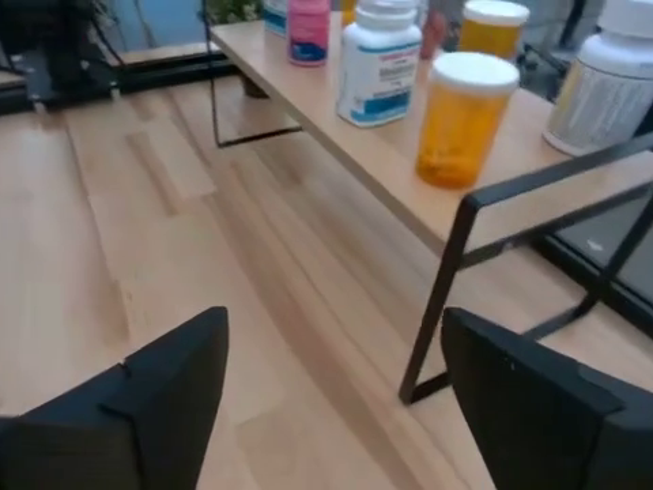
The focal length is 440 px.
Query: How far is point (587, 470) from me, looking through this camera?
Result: approximately 2.5 in
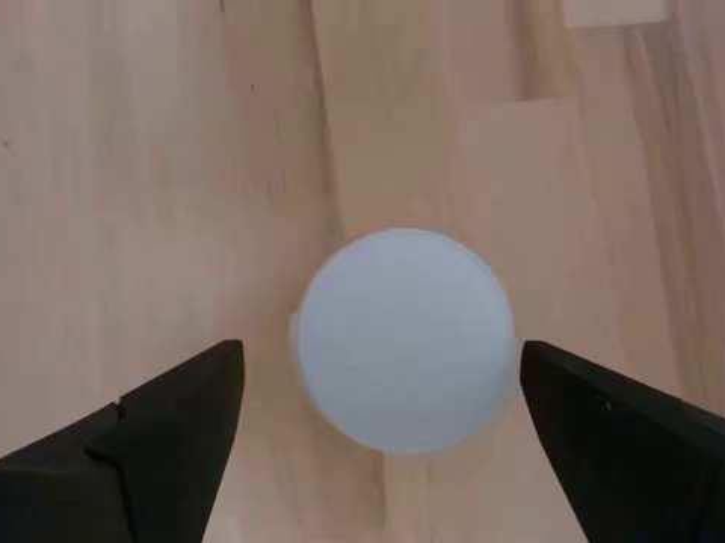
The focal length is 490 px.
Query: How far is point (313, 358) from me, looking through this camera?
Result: approximately 3.8 in
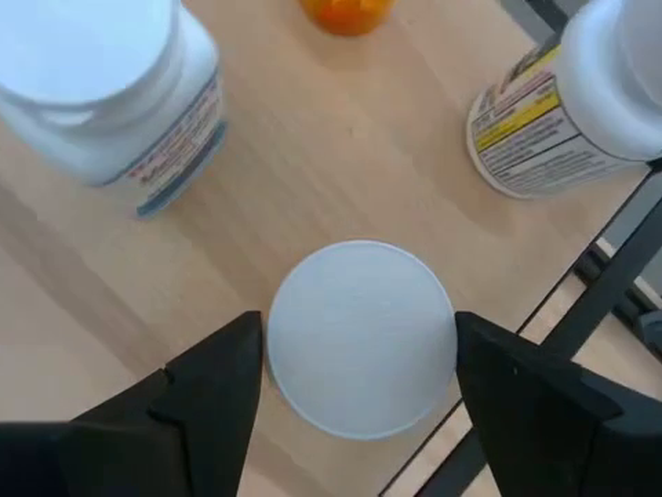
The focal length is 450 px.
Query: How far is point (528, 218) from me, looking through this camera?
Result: approximately 7.4 in
